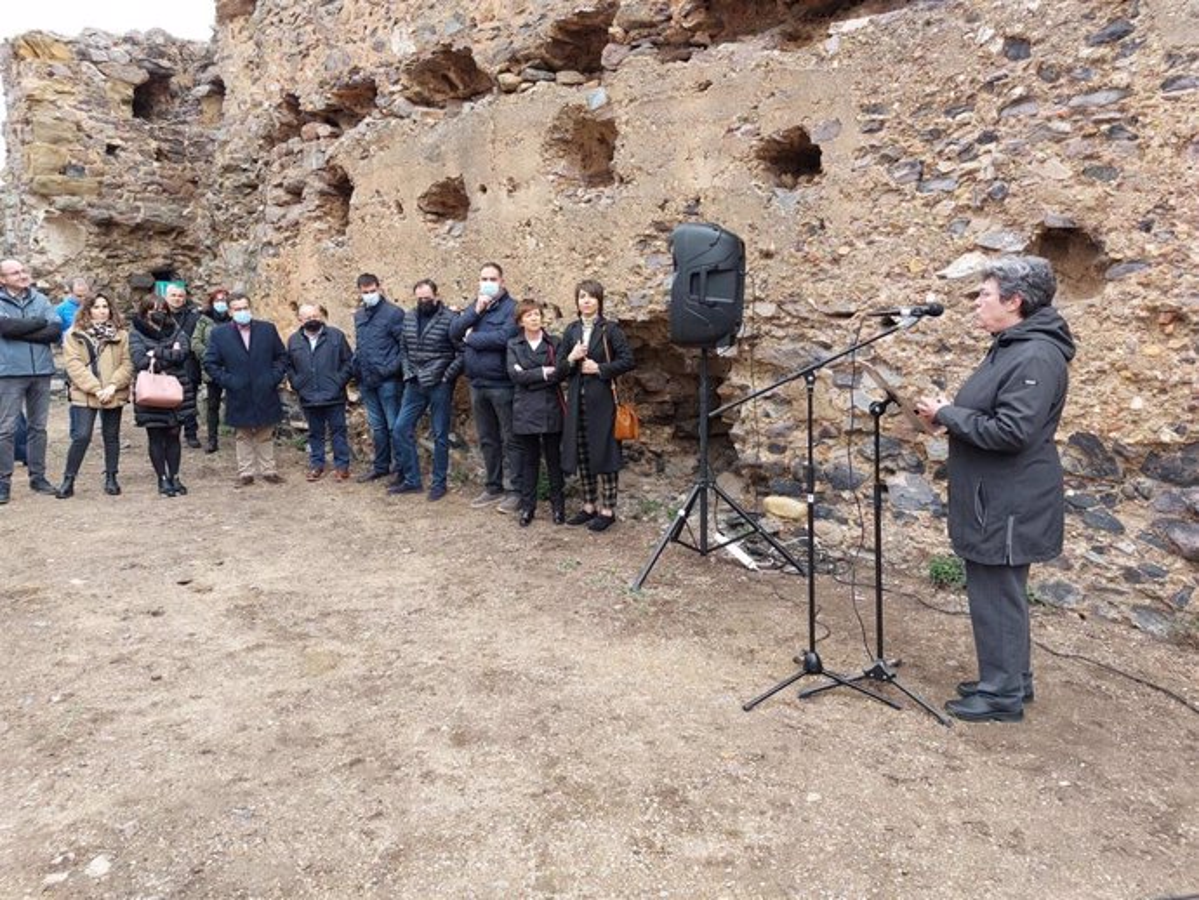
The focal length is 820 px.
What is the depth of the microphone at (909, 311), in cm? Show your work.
Edge pixels: (868, 312), (944, 309)
Real size parallel to the image plane ≈ 27.4 cm
Apparent size = √((944 - 868)² + (312 - 309)²) = 76 px
Depth = focal length · real size / apparent size = 820 · 27.4 / 76 = 295.6 cm
